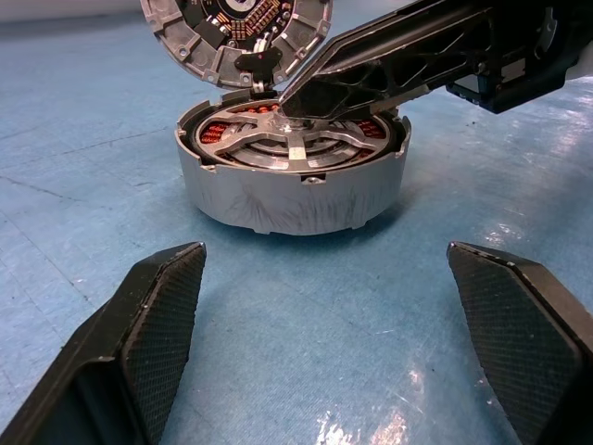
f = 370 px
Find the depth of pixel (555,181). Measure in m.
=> 0.183
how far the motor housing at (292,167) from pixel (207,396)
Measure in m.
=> 0.073
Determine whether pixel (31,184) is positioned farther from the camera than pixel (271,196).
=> yes
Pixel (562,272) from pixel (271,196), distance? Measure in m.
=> 0.108
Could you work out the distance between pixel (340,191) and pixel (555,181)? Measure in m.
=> 0.132
